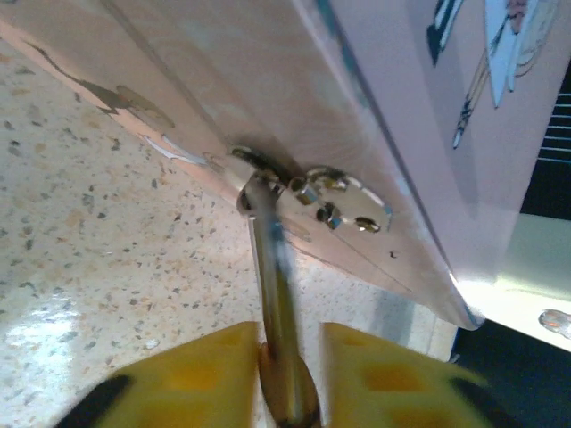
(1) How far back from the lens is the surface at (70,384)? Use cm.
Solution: 10.7 cm or so.
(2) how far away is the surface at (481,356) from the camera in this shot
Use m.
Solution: Roughly 0.597 m from the viewpoint.
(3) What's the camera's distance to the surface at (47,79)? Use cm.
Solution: Roughly 8.5 cm from the viewpoint.
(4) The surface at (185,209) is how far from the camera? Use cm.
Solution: 12.4 cm.
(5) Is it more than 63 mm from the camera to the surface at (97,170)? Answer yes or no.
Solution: Yes.
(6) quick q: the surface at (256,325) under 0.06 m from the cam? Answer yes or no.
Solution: No.
